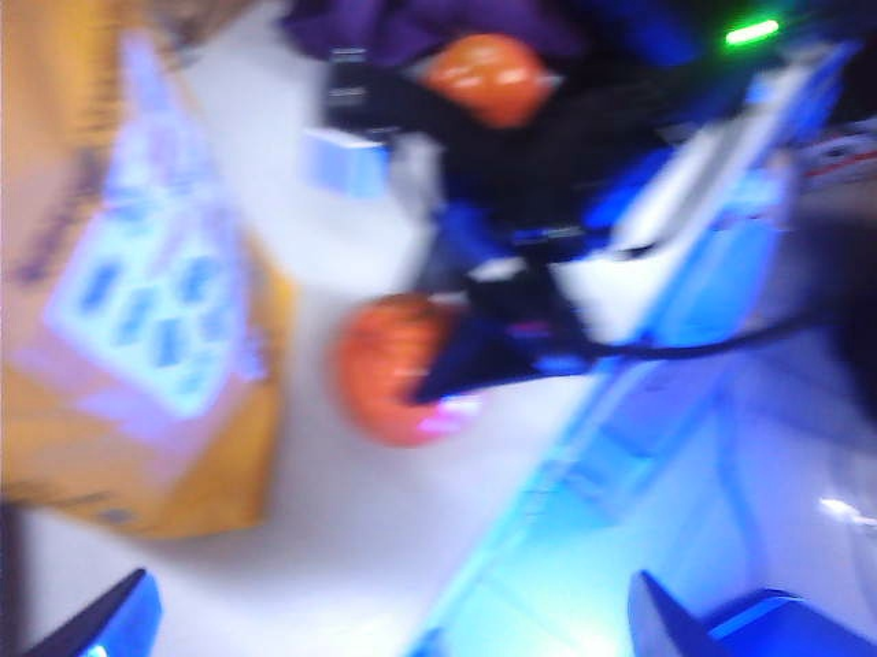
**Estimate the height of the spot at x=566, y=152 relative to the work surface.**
5.8 in

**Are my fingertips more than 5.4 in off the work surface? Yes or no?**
yes

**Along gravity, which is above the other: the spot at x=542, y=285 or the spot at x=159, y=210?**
the spot at x=159, y=210

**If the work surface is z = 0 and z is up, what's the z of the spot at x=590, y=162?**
5.7 in

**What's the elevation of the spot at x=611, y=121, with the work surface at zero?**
6.2 in

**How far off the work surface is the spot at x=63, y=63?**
8.8 in

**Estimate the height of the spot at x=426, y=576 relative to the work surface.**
0.0 in

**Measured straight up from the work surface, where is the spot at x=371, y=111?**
6.7 in

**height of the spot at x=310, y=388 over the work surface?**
0.0 in

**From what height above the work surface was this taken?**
12.6 in

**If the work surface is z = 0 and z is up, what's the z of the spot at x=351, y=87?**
7.0 in

